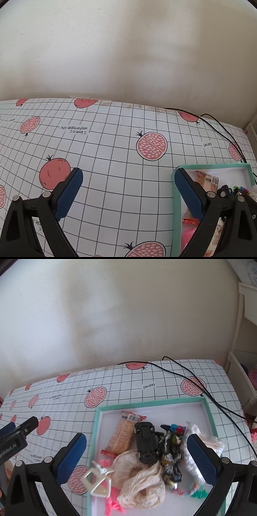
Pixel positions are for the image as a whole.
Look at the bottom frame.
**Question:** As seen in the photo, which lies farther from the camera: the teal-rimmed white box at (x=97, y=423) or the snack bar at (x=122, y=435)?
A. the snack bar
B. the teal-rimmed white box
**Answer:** B. the teal-rimmed white box

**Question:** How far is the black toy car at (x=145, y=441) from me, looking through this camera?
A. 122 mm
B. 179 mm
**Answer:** B. 179 mm

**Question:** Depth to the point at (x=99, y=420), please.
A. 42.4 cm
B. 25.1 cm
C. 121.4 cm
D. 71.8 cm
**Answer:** B. 25.1 cm

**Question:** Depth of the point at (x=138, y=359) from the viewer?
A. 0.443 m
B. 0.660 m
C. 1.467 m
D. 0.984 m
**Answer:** A. 0.443 m

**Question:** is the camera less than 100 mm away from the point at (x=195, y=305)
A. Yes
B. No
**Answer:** B. No

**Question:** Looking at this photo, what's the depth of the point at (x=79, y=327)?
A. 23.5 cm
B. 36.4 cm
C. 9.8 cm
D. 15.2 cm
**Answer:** B. 36.4 cm

